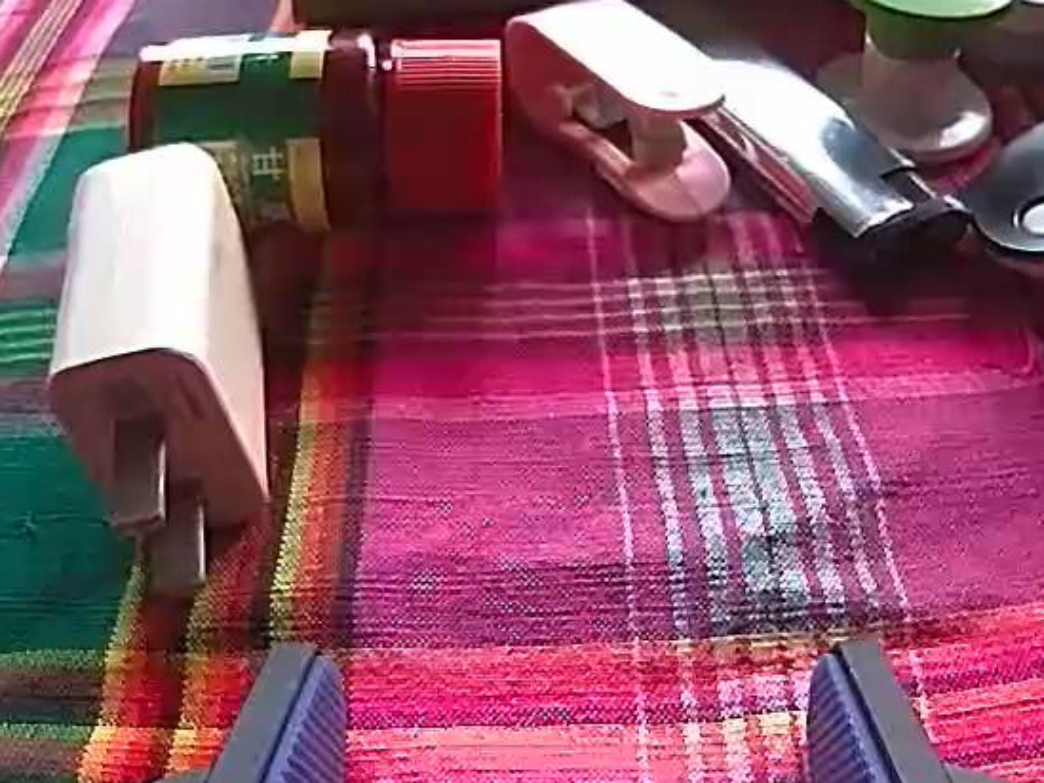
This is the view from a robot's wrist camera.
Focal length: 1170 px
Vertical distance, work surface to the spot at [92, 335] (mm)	31
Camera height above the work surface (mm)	118
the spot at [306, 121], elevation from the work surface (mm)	25
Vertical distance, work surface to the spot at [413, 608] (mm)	0
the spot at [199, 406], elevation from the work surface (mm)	23
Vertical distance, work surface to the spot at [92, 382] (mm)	29
